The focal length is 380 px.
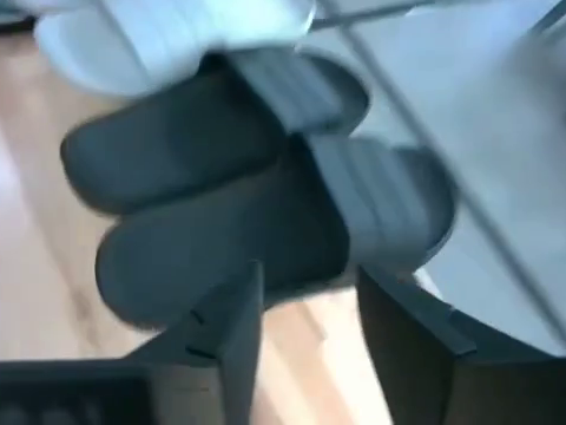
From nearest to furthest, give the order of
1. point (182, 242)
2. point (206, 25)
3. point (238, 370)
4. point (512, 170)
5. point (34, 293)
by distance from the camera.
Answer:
1. point (238, 370)
2. point (182, 242)
3. point (206, 25)
4. point (34, 293)
5. point (512, 170)

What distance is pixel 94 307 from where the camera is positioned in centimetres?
39.6

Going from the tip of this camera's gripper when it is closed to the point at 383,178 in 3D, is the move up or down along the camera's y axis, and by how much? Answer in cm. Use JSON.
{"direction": "up", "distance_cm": 4.1}

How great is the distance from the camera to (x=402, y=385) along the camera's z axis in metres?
0.08

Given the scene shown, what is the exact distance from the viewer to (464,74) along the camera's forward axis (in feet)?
7.04

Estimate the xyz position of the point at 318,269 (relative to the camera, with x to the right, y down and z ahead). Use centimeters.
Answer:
(2.4, 3.8, 26.0)

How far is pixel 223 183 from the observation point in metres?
0.28

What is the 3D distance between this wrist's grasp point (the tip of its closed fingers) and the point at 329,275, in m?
0.15

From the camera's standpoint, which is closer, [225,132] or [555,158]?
[225,132]

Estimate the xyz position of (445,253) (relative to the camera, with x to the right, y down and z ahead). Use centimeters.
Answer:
(67.9, 17.0, 160.9)

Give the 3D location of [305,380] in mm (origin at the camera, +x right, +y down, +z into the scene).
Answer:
(26, 191, 436)

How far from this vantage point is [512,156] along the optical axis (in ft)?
6.53

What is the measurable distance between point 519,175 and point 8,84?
2.14 metres

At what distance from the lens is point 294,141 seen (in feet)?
0.95

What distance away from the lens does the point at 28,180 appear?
1.400ft

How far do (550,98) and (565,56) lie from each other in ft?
1.70

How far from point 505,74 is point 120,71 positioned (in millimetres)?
2537

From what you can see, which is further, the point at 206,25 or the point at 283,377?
the point at 283,377

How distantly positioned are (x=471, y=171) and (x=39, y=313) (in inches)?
74.60

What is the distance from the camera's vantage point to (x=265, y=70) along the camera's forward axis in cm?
31.2

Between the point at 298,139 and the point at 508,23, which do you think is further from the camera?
the point at 508,23

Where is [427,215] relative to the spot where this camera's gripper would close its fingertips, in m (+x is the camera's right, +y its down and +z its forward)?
(0.087, -0.016, 0.150)

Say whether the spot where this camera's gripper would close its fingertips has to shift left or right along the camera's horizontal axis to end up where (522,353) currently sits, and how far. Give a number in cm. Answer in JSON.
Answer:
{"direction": "right", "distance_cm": 2.6}

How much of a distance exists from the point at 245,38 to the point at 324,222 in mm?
165

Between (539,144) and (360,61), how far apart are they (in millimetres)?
1104

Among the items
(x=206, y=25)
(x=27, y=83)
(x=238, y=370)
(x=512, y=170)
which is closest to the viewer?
(x=238, y=370)

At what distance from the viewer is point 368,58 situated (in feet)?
6.44
